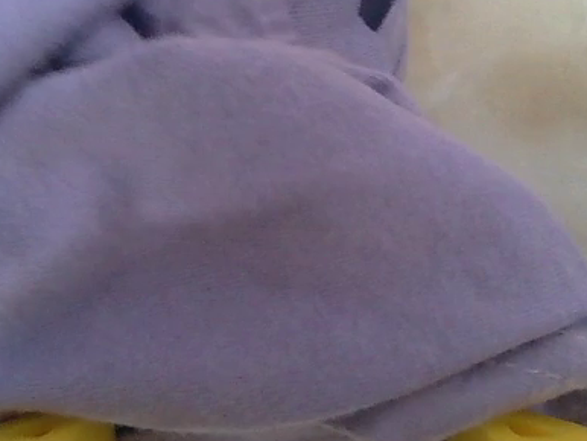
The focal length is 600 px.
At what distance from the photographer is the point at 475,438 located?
83 millimetres

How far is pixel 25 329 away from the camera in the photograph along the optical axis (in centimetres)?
7.1

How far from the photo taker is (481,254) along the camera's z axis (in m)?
0.076

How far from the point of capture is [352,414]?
3.05 inches

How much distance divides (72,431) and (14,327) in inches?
0.67

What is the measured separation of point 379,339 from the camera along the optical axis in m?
0.073

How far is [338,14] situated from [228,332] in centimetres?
5.4

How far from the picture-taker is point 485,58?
125mm

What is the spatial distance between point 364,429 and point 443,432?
0.033ft

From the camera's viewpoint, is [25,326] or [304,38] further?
[304,38]

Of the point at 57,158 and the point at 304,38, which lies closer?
the point at 57,158

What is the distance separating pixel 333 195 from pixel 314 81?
0.048 feet

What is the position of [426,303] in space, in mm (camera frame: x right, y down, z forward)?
(16, 10, 74)

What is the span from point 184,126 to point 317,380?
3.4 centimetres

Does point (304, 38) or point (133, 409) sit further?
point (304, 38)

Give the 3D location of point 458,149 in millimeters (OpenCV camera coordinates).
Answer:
(22, -9, 79)

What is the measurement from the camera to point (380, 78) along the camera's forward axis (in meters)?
0.093

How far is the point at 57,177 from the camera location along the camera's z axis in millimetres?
70

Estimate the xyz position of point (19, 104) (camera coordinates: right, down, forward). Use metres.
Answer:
(-0.033, -0.014, 0.071)

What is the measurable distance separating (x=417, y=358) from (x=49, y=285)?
0.147 feet

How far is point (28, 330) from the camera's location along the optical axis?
0.235ft
